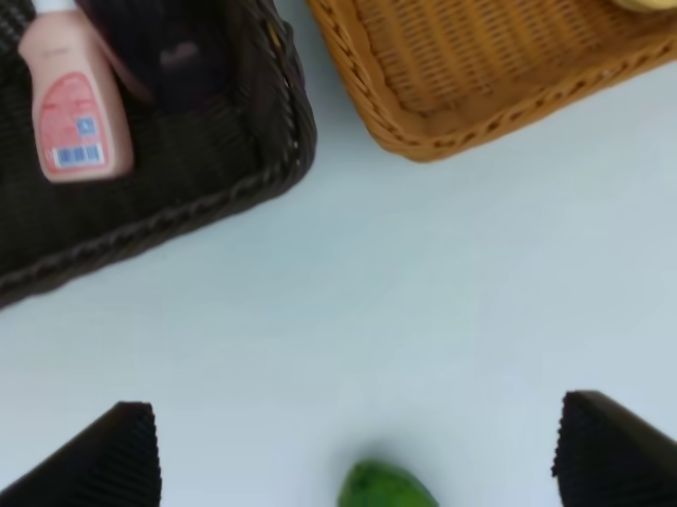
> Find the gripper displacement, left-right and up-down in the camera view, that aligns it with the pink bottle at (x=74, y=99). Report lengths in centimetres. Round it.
Left by 15 centimeters / up by 2 centimeters.
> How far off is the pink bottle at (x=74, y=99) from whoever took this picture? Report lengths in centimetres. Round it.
36 centimeters.
